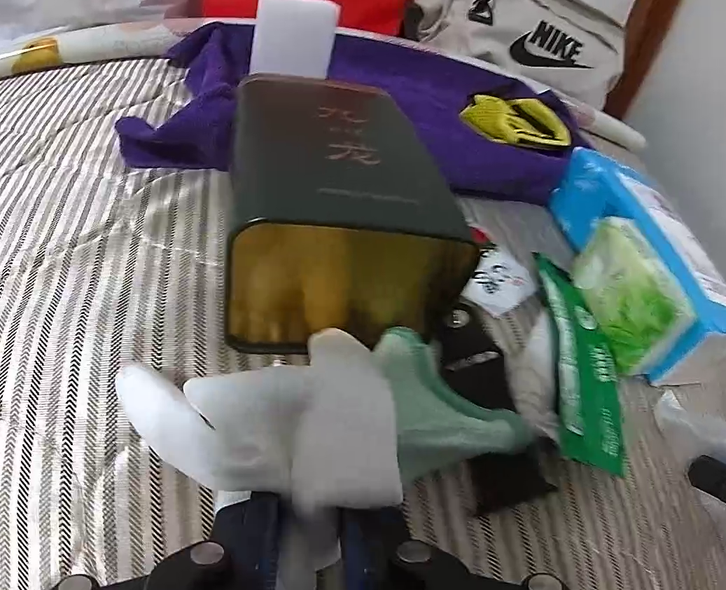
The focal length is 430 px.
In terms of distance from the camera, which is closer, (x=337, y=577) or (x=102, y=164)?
(x=337, y=577)

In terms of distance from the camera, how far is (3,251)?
0.507ft

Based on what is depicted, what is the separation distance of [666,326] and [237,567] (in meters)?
0.210

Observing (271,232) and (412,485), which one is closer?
(271,232)

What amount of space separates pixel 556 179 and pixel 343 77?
20.1 centimetres

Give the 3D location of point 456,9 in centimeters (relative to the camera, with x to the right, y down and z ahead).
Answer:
(12.5, -35.5, 43.8)

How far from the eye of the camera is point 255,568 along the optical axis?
67mm

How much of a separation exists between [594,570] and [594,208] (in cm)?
21.5

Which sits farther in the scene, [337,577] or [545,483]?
[545,483]

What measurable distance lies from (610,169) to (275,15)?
0.778 feet

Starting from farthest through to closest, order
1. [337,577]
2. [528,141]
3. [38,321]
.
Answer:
[528,141] > [38,321] > [337,577]

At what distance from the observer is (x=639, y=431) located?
0.615ft

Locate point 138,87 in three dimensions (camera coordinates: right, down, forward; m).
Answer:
(-0.172, -0.177, 0.286)

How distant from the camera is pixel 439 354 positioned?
17.4 centimetres

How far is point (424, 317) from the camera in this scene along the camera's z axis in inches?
6.06

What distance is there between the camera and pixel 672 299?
0.174m

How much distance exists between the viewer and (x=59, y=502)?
9.8 centimetres

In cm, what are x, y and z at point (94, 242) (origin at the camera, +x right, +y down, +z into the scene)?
(-12.2, -2.8, 17.1)

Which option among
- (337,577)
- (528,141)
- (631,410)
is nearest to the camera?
(337,577)

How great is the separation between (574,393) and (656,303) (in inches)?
2.80

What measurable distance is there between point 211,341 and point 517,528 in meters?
0.136

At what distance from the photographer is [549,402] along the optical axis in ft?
0.521

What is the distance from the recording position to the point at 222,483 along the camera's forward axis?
0.092 meters
